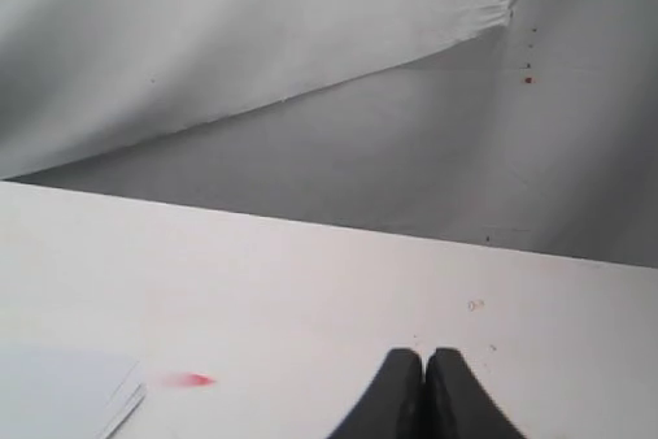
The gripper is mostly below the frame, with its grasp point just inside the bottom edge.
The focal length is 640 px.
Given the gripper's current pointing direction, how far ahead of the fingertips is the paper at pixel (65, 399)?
roughly 0.241 m
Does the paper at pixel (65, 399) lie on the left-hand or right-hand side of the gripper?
left
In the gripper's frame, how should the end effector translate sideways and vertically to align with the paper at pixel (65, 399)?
left 0.213 m and down 0.151 m
